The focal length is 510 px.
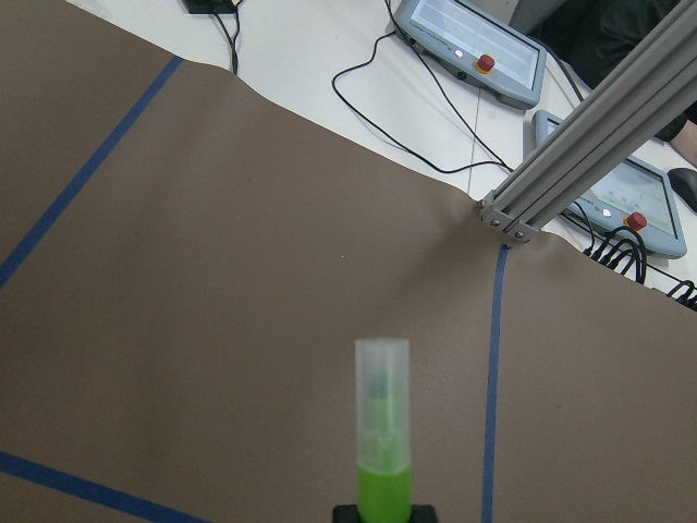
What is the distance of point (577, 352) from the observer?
20.74 inches

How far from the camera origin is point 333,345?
42.4 centimetres

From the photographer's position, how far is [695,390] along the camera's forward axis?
567mm

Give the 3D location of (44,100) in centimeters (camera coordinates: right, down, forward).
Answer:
(-26.5, -14.2, 43.8)

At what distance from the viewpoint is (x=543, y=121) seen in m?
0.899

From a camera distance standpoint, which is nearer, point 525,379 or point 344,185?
point 525,379

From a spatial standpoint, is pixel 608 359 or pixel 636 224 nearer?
pixel 608 359

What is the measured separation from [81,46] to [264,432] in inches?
15.81

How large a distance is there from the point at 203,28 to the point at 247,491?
638mm

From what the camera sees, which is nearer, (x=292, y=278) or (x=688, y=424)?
(x=292, y=278)

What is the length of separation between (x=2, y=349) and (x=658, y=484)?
0.565m

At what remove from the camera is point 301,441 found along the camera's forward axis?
0.373 meters

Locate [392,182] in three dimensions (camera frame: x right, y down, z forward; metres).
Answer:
(0.048, -0.089, 0.552)

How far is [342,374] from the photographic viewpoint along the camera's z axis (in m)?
0.414

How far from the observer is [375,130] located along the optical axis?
756mm

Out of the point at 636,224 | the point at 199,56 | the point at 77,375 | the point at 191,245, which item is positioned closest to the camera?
the point at 77,375

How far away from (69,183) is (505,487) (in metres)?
0.434

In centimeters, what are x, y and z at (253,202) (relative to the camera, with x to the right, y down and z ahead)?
(-8.8, -5.7, 46.8)

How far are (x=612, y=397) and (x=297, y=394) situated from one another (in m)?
0.333

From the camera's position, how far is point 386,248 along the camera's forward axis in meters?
0.500

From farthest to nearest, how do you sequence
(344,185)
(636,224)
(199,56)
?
(636,224)
(199,56)
(344,185)

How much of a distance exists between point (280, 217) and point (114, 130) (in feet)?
0.541

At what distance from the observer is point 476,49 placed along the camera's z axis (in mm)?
938
